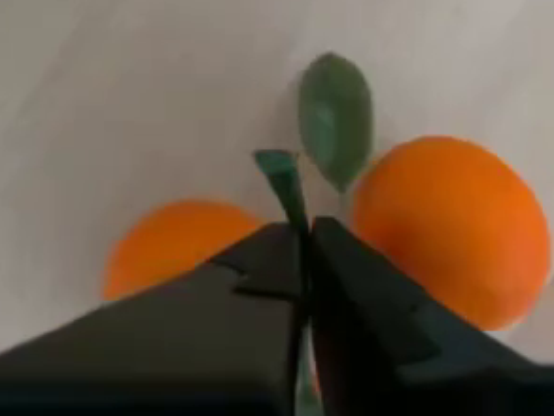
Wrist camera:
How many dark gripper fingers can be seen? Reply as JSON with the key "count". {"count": 2}
Roughly how long would you say the leaf at pixel x=339, y=118 is? (Unit: cm) Digits only. 3.4
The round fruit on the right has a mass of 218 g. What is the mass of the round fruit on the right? 218 g
What is the distance between the camera and the leaf at pixel x=339, y=118? (Unit: cm) Digits only. 14.4
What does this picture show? A dark two-fingered gripper reaches over a pale surface with round orange fruits and green leaves on it.
